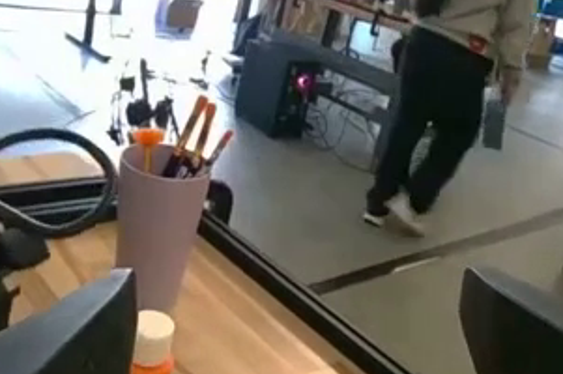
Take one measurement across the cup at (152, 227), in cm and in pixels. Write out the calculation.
Actual size ≈ 6.3 cm
Edges: (119, 225), (195, 231)
Size in the image = √((195 - 119)² + (231 - 225)²) = 76 px
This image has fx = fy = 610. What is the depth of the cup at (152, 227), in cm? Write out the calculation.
Distance = focal length · actual size / size in the image = 610 · 6.3 / 76 = 50.6 cm
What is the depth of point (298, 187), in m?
3.035
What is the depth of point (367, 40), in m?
3.675
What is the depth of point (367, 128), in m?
3.632
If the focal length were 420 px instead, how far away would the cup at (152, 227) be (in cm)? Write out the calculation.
Distance = focal length · actual size / size in the image = 420 · 6.3 / 76 = 34.8 cm
